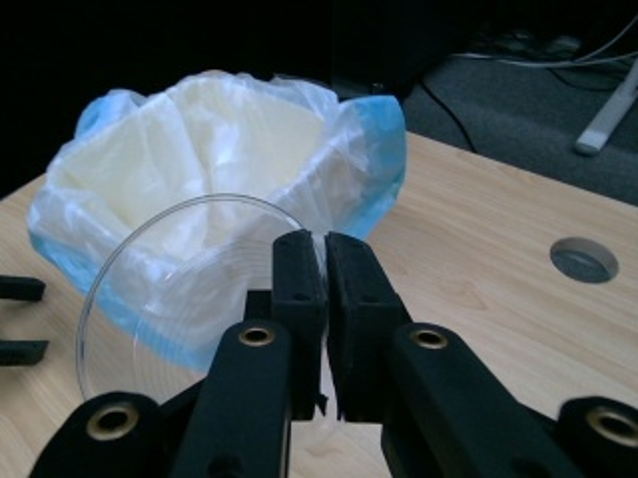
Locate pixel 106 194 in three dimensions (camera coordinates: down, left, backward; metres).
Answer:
(-0.033, 0.158, -0.308)

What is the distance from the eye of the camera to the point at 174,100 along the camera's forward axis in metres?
0.339

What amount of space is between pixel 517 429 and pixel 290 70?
1858 mm

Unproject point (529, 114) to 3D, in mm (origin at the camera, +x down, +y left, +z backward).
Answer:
(-439, -735, -1589)

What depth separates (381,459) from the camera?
285 mm

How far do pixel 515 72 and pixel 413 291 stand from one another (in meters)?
1.723

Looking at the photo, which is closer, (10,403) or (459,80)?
(10,403)

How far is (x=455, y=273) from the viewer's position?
14.91 inches

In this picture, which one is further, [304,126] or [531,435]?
[304,126]

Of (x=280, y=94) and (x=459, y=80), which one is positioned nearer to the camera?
(x=280, y=94)

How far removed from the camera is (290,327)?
0.254 feet

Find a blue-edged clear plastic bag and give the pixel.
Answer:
(220,190)

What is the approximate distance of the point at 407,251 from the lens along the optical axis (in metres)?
0.398

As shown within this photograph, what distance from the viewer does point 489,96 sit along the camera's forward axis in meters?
1.680

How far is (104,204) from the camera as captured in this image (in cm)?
27.8

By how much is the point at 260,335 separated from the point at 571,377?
31.6 centimetres

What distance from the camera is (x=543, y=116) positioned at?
157.9 centimetres

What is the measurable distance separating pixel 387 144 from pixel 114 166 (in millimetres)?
199

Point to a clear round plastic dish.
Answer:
(160, 289)
